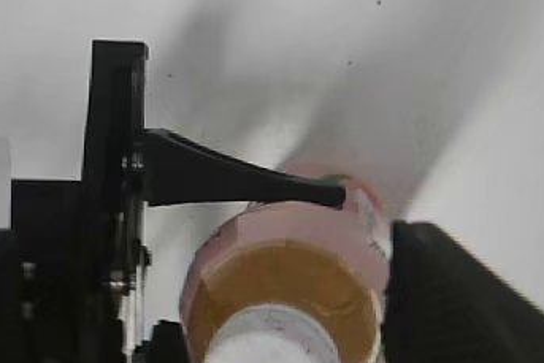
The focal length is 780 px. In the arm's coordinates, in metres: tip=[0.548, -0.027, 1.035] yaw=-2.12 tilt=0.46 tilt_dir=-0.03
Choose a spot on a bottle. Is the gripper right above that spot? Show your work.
Bottle: at (284, 287)
Going straight down, the gripper lands at: (279, 202)
Gap right in the picture ~ 0.004 m
Gap up in the picture ~ -0.018 m
Picture right, in the arm's axes = (cos(yaw), sin(yaw)) = (cos(-2.12), sin(-2.12)) = (-0.522, -0.853)
Picture up, in the arm's axes = (-sin(yaw), cos(yaw)) = (0.853, -0.522)
Move = gap right * picture right + gap up * picture up = 0.004 * (-0.522, -0.853) + (-0.018) * (0.853, -0.522) = (-0.017, 0.006) m
Target = tip + move = (0.548, -0.027) + (-0.017, 0.006) = (0.531, -0.021) m
Length of the move = sqrt((-0.017)**2 + 0.006**2) = 0.018 m
Lined up (within 0.02 m)? 0.018 < 0.02, so yes
